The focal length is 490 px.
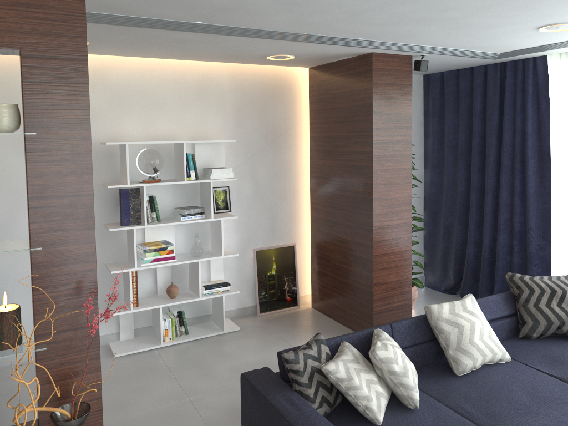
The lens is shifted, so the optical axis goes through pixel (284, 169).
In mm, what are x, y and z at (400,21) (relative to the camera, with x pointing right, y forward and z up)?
(734, 3080, 926)

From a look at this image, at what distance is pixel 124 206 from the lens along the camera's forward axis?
13.7 feet

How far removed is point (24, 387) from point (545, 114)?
496 cm

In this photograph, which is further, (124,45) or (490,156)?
(490,156)

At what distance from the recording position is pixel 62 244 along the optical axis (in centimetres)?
144

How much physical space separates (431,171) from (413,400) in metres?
3.51

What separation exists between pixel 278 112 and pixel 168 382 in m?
2.73

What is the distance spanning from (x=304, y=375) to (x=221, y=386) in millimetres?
1290

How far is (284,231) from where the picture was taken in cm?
521

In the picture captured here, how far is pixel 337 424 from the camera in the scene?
2599 mm

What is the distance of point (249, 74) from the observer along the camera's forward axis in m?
4.92

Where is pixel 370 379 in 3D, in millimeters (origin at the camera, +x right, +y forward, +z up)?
(480, 2708, -1163)

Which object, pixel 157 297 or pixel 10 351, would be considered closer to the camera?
pixel 10 351

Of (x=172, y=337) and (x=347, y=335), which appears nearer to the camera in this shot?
(x=347, y=335)

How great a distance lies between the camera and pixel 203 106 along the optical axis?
4708 millimetres

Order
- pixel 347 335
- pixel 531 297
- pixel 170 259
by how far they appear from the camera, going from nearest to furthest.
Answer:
1. pixel 347 335
2. pixel 531 297
3. pixel 170 259

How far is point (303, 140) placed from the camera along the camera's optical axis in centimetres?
526

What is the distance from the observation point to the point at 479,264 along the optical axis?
5362 mm

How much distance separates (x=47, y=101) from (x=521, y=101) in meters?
4.55

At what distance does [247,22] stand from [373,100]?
1.58 m

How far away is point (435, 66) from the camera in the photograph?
17.0ft

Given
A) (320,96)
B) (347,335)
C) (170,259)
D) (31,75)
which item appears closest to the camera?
(31,75)

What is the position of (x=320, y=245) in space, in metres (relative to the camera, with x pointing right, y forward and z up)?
(0.38, 5.05, -0.79)
